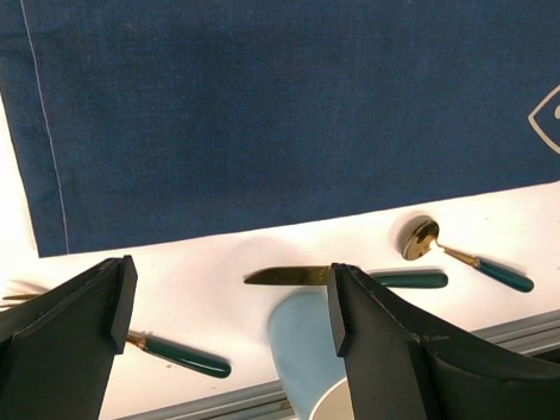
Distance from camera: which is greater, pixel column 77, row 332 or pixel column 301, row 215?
pixel column 301, row 215
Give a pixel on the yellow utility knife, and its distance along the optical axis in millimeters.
No yellow utility knife visible
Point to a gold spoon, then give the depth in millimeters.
column 420, row 239, 399 mm
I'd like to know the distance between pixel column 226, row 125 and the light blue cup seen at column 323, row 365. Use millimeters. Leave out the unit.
172
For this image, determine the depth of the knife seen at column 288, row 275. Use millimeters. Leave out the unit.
371
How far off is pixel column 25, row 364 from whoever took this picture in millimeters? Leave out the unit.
82
